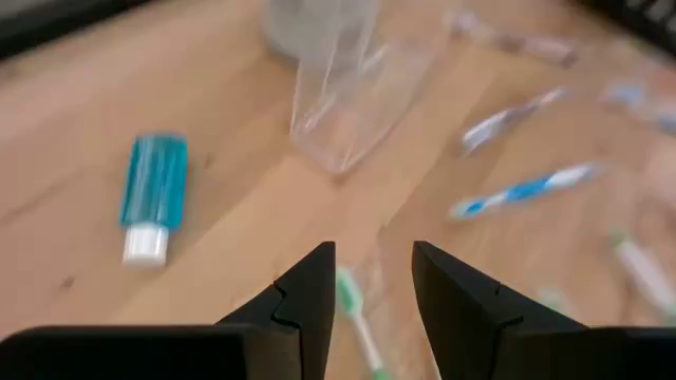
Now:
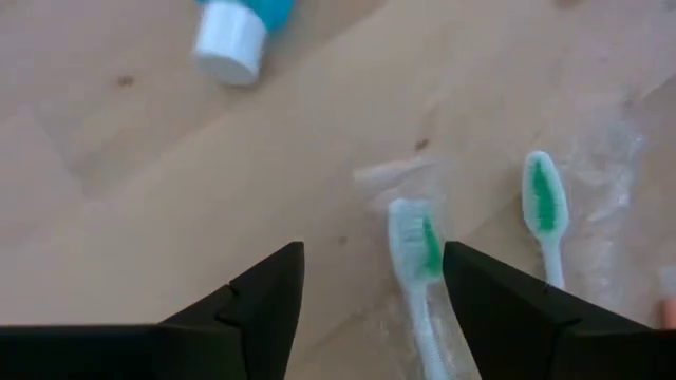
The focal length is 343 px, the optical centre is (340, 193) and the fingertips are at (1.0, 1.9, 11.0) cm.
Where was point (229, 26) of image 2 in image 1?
[145, 237]
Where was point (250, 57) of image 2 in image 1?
[160, 251]
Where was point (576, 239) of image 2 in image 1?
[369, 309]
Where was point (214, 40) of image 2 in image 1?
[137, 247]
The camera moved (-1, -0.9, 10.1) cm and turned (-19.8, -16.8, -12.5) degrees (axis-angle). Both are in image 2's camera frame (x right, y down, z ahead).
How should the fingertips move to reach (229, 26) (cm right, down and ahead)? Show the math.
Match in image 1: (145, 237)
Lens distortion: small
With the camera's turn undone = (145, 237) rotated by (19.8, 16.8, 12.5) degrees = (266, 89)
Shift in y = 89 - 26 = 63 px
Pixels from centre = 89 - 193 = -104 px
Depth = (focal length * move down - pixels from centre * move ahead) / shift = (343 * (-0.9) - (-104) * 10.1) / 63 = (-308.7 - (-1050.4)) / 63 = 741.7 / 63 = 11.8 cm
Right of the camera = (x - centre x) * depth / focal length = (229 - 340) * 11.8 / 343 = -3.8 cm
Down from the camera = (y - centre y) * depth / focal length = (26 - 193) * 11.8 / 343 = -5.7 cm
From the fingertips = (right, down, depth) - fingertips = (-3.8, -5.7, 11.8) - (1.0, 1.9, 11.0) = (-4.8, -7.6, 0.8) cm
Would closing now pinch that exact spot? no
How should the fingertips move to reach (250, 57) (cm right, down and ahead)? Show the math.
Match in image 1: (160, 251)
Lens distortion: small
With the camera's turn undone = (160, 251) rotated by (19.8, 16.8, 12.5) degrees = (277, 105)
Shift in y = 105 - 57 = 48 px
Pixels from centre = 105 - 193 = -88 px
Depth = (focal length * move down - pixels from centre * move ahead) / shift = (343 * (-0.9) - (-88) * 10.1) / 48 = (-308.7 - (-888.8)) / 48 = 580.1 / 48 = 12.1 cm
Right of the camera = (x - centre x) * depth / focal length = (250 - 340) * 12.1 / 343 = -3.2 cm
Down from the camera = (y - centre y) * depth / focal length = (57 - 193) * 12.1 / 343 = -4.8 cm
From the fingertips = (right, down, depth) - fingertips = (-3.2, -4.8, 12.1) - (1.0, 1.9, 11.0) = (-4.2, -6.7, 1.1) cm
Would closing now pinch that exact spot? no
